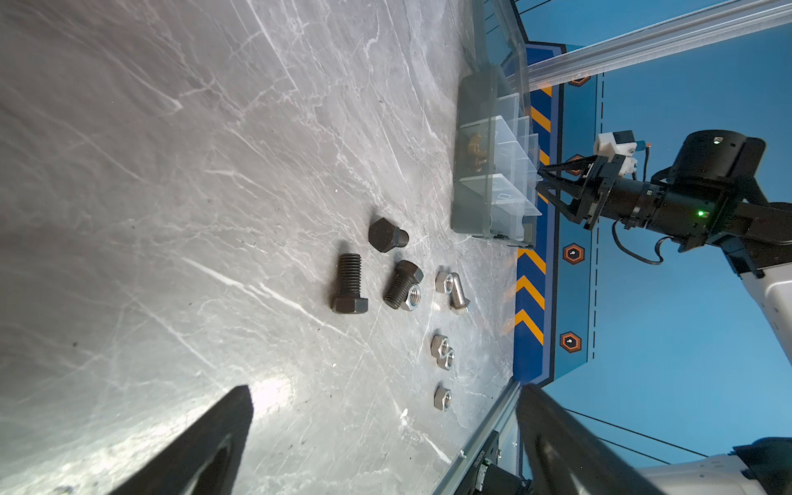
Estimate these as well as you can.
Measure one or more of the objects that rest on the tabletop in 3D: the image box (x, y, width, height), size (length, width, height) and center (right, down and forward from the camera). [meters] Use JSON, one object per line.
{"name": "black hex bolt", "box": [333, 253, 35, 61], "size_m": [0.037, 0.017, 0.024], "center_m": [-0.035, 0.023, 0.198]}

